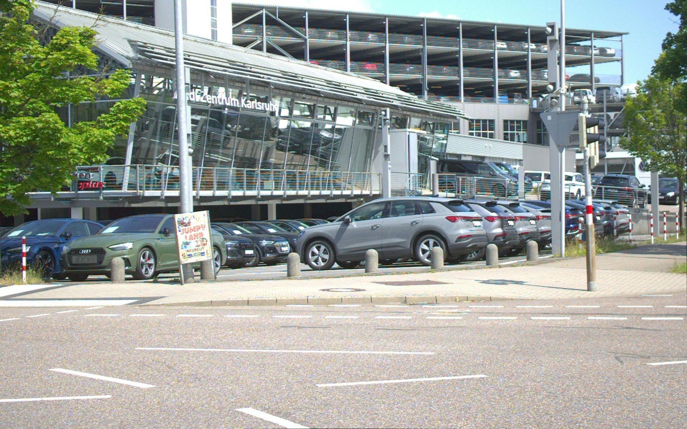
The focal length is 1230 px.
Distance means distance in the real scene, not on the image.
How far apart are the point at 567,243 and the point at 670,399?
74.1 ft

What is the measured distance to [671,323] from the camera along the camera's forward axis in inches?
604

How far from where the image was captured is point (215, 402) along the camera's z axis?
31.6 feet

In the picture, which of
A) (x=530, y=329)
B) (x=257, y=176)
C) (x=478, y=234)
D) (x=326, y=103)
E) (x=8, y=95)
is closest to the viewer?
(x=530, y=329)

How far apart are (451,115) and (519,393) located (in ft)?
211

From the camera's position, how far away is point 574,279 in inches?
915

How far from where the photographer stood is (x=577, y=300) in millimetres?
20160

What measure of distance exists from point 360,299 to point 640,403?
33.4ft

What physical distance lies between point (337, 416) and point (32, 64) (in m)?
17.6

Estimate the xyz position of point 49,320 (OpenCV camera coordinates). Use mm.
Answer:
(-4091, 1535, 17210)

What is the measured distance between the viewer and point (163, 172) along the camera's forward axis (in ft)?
141

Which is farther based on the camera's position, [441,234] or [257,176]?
[257,176]

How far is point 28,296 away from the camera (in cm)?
2080

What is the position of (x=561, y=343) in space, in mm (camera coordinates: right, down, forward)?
(2393, 1443, 13339)

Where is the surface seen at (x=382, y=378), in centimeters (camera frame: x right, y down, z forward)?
(37, 147, 1081)

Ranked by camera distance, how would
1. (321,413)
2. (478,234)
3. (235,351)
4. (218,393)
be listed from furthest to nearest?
1. (478,234)
2. (235,351)
3. (218,393)
4. (321,413)

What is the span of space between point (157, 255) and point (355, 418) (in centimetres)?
1675

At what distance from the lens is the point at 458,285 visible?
861 inches

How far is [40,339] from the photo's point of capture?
572 inches

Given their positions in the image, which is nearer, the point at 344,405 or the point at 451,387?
the point at 344,405

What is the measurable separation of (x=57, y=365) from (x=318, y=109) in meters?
45.9

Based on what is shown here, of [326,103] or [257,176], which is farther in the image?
[326,103]

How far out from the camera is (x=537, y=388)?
1009 centimetres
